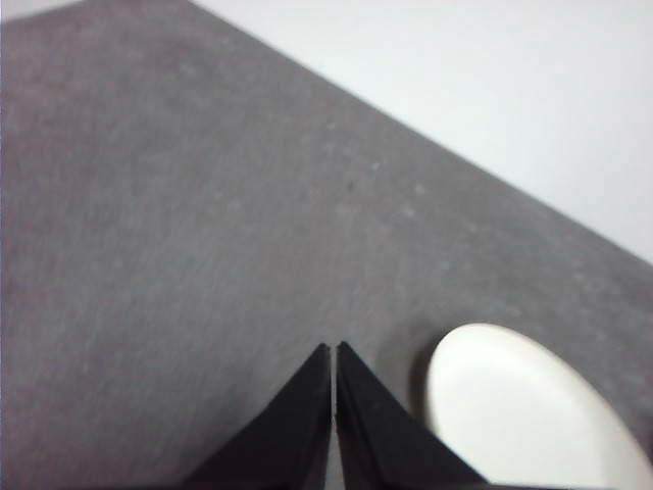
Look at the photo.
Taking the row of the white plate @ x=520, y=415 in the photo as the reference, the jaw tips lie above it.
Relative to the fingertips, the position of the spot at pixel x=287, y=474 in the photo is lower.
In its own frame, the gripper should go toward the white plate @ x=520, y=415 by 5.5 inches right and 6.8 inches down.
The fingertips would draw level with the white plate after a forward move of 7.1 inches.
